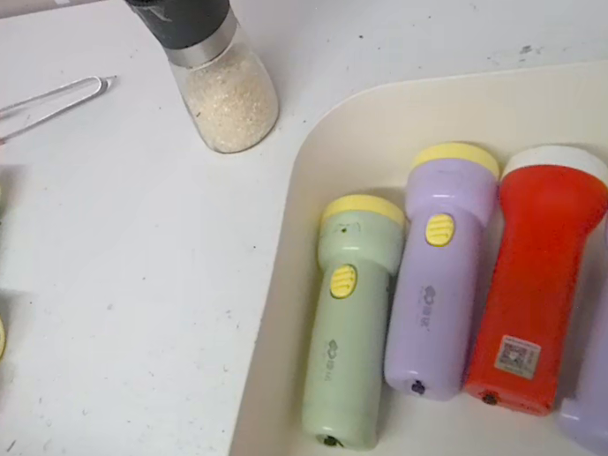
point x=604, y=328 depth from viewpoint (cm): 27.7
point x=604, y=328 to point x=255, y=352 straight line (cm): 14.8
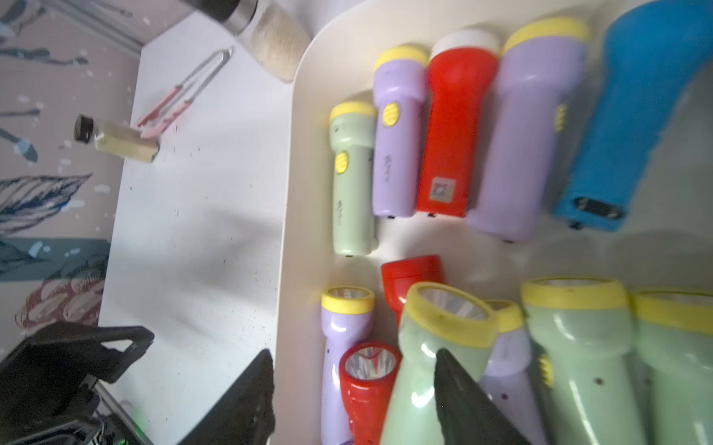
point x=347, y=378 depth from viewpoint (cm): 17.1
point x=407, y=153 to point x=196, y=25 straight line (cm): 52.4
